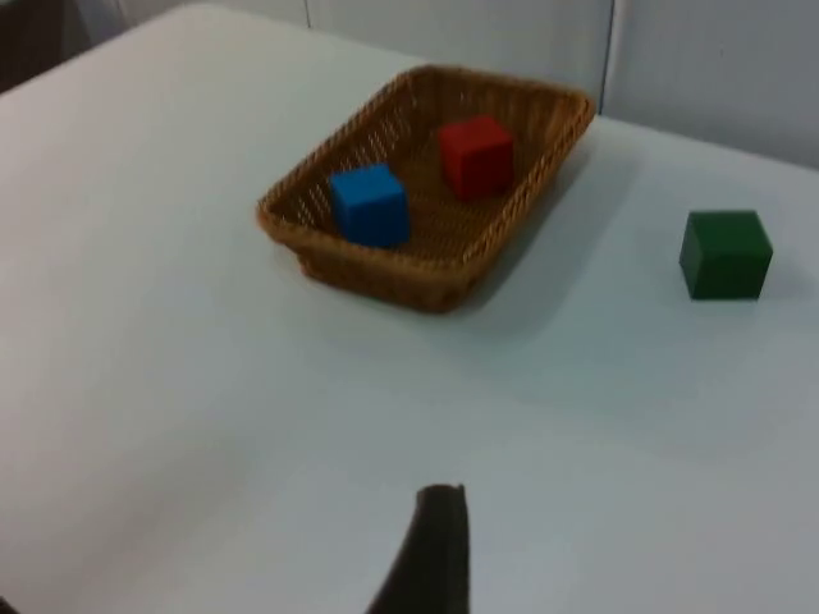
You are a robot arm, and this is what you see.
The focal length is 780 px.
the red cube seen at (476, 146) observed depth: 65.0 cm
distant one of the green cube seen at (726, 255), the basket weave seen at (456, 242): The basket weave
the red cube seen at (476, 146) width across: 6.0 cm
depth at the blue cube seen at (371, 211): 60.8 cm
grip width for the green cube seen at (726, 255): 6.5 cm
